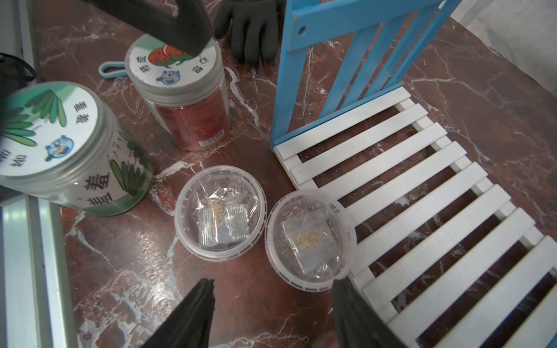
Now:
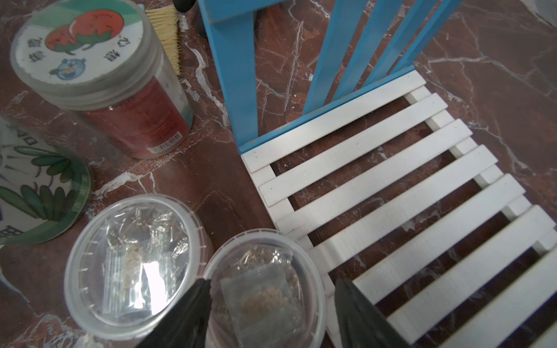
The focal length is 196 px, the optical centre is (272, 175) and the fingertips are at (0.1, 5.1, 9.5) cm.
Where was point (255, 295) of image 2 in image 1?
[305, 232]
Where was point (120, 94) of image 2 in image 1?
[200, 96]
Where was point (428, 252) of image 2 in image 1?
[418, 218]
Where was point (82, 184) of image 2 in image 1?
[148, 168]
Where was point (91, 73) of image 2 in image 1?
[185, 80]
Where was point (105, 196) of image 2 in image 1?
[164, 179]
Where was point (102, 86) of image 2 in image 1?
[191, 90]
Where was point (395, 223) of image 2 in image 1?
[392, 198]
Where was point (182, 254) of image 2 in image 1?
[253, 205]
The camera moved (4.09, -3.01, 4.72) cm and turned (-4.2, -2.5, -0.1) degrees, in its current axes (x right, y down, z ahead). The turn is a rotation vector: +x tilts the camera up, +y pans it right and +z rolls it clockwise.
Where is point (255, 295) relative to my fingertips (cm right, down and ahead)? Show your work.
In image 1: (305, 232)
Lens distortion: small
Without the rotation = (305, 232) rotated by (4.2, 2.5, 0.1) degrees = (313, 217)
Disparity in y = 217 - 295 = -78 px
Pixels from centre = 217 - 175 = 42 px
Depth = (focal length × move down - pixels from centre × move ahead) / disparity = (196 × (-3.01) - 42 × 4.72) / (-78) = (-589.96 - 198.24) / (-78) = -788.2 / (-78) = 10.1 cm
Right of the camera ≈ -0.9 cm
Down from the camera ≈ 5.8 cm
Offset = (right, down, depth) - fingertips = (-0.9, 5.8, 10.1) - (0.1, 5.1, 9.5) = (-1.0, 0.7, 0.6) cm
Between the fingers? yes
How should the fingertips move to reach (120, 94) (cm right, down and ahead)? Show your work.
In image 1: (200, 96)
Lens distortion: small
Without the rotation = (200, 96) rotated by (4.2, 2.5, 0.1) degrees = (208, 80)
Disparity in x = 208 - 120 = 88 px
Pixels from centre = 208 - 272 = -64 px
Depth = (focal length × move right - pixels from centre × move ahead) / disparity = (196 × 4.09 - (-64) × 4.72) / 88 = (801.64 - (-302.08)) / 88 = 1103.72 / 88 = 12.5 cm
Right of the camera ≈ -9.7 cm
Down from the camera ≈ -4.8 cm
Offset = (right, down, depth) - fingertips = (-9.7, -4.8, 12.5) - (0.1, 5.1, 9.5) = (-9.8, -9.9, 3.0) cm
Between the fingers? no
